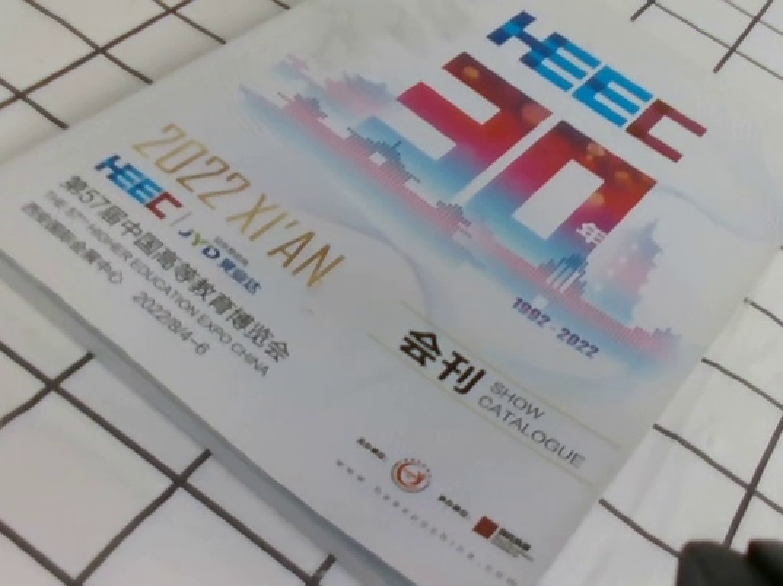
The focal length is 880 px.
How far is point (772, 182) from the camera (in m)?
0.377
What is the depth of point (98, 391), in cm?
26.0
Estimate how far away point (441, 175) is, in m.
0.331
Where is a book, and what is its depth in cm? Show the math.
Position in the image: (406, 279)
Edge pixels: (222, 49), (660, 413)
Span in the image = sqrt((660 - 222)^2 + (413 - 49)^2) = 570 px
Real span: about 20.9 cm
Depth = focal length * real span / span in the image = 880 * 20.9 / 570 = 32.3 cm
